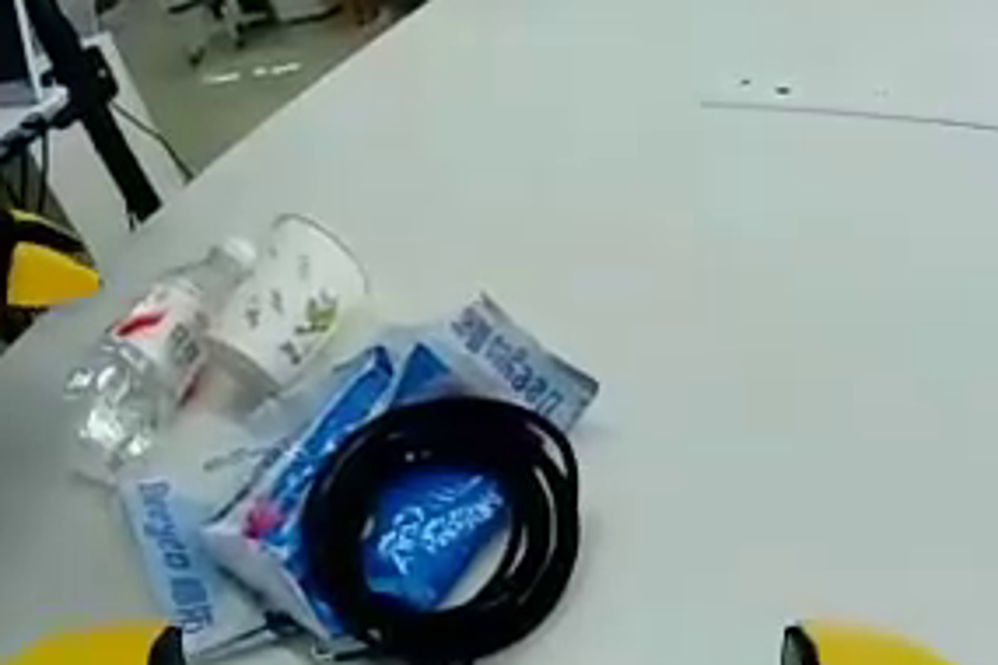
Quick check: is the paper cup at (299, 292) less than 10 cm wide? Return JSON. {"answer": true}
which direction does the paper cup need to be dragged to reach the bottle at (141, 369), right or left? Return JSON. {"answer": "left"}
